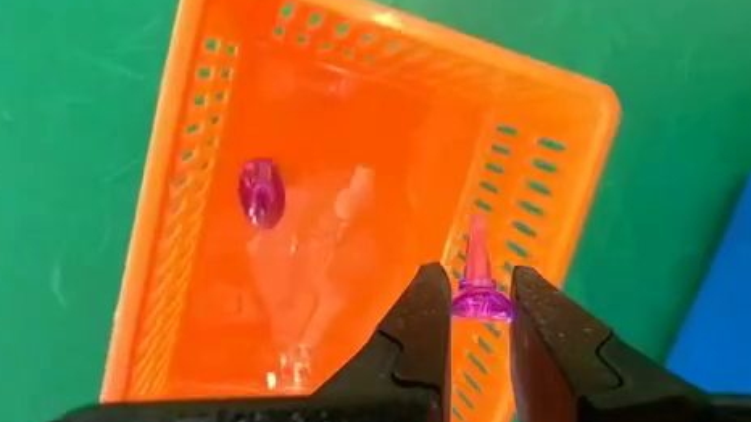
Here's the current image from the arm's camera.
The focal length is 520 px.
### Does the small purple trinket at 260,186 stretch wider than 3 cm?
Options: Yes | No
No

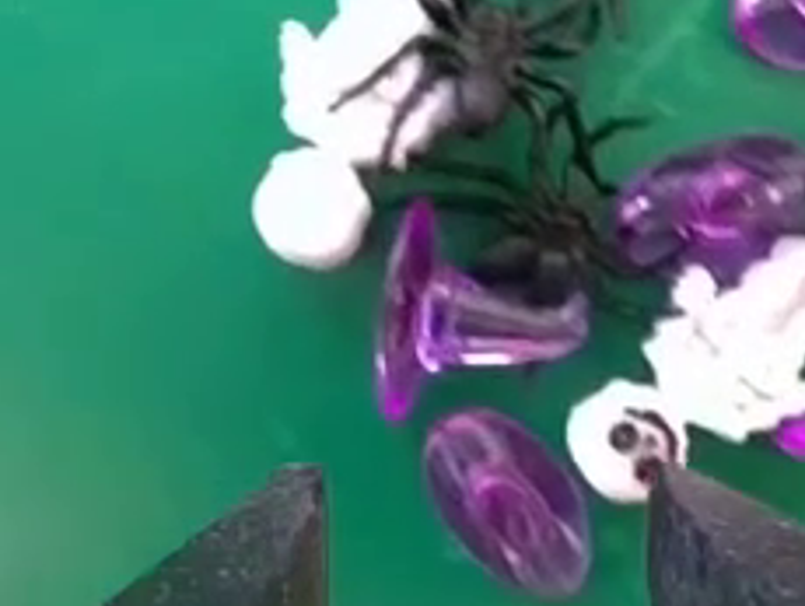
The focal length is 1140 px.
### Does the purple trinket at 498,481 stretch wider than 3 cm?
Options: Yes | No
No

